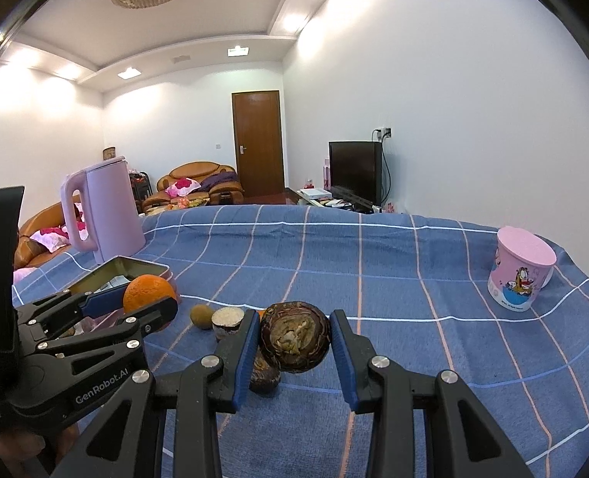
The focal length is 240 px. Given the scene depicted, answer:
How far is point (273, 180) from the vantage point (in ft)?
14.56

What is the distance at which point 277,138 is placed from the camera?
419.4 cm

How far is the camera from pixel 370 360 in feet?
0.24

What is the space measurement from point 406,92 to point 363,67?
60.0cm

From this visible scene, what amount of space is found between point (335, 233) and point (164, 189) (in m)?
3.86

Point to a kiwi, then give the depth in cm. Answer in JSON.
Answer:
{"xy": [201, 316], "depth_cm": 22.4}

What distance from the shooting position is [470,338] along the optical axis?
0.582 feet

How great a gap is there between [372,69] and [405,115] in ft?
1.81

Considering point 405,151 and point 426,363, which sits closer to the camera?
point 426,363

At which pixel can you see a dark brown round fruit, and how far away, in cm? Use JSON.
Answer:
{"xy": [295, 342], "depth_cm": 9.7}

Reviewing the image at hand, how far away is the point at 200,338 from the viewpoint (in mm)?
213

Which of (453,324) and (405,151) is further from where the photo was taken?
(405,151)

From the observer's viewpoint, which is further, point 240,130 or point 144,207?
point 240,130

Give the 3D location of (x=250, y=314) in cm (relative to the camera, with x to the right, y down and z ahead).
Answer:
(-2.2, 3.7, 11.0)

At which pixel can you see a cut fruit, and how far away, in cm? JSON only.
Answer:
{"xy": [228, 322], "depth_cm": 20.0}

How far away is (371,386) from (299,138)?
146.69 inches

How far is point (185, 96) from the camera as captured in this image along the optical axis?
340.5cm

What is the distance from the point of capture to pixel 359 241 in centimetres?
35.1

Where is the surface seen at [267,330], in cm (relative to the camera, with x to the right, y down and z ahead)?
(-1.3, 4.3, 10.4)

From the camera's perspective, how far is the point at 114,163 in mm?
360
